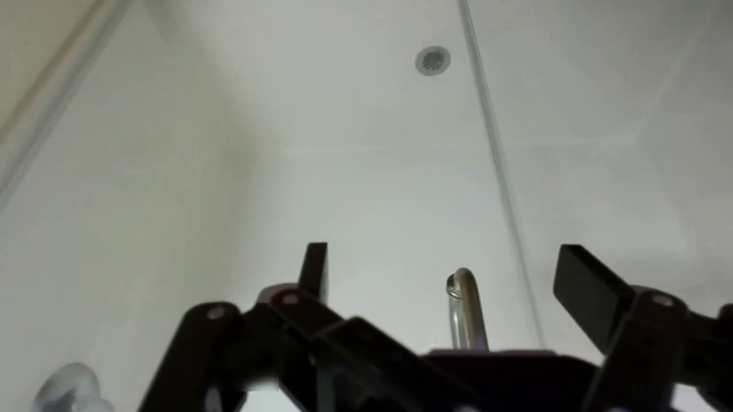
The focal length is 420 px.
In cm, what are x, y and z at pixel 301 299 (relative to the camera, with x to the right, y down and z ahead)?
(-1.8, 2.5, 11.5)

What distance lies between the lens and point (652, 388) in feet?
0.25

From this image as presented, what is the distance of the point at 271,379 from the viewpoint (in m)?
0.12

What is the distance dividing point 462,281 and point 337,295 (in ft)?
2.25

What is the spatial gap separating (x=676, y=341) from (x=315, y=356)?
0.08 m

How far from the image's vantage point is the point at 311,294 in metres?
0.12

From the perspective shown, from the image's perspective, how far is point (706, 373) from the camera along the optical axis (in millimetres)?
114

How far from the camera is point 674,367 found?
0.275 feet

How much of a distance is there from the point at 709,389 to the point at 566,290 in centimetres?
4.8

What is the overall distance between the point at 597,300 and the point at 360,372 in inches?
3.52

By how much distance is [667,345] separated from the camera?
0.09 m

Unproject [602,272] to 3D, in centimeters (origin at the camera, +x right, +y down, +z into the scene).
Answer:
(7.4, 2.0, 13.3)

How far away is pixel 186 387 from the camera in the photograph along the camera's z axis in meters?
0.08

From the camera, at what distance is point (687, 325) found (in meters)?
0.11

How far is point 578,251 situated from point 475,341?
289 millimetres

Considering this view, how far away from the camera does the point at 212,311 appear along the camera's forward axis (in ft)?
0.35

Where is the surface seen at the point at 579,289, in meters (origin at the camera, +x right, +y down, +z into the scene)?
(0.072, 0.028, 0.144)

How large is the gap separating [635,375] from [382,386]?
0.158 ft
